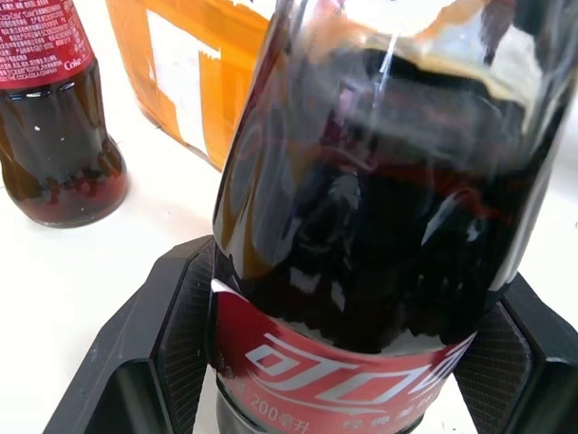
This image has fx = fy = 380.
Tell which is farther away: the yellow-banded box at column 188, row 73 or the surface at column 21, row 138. the yellow-banded box at column 188, row 73
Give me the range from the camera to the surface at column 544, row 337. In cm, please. 6.1 cm
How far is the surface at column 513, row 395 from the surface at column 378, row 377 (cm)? 2.4 cm
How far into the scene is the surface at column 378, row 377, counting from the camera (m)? 0.060 m
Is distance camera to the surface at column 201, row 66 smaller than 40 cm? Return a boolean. true
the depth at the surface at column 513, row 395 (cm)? 6.3 cm
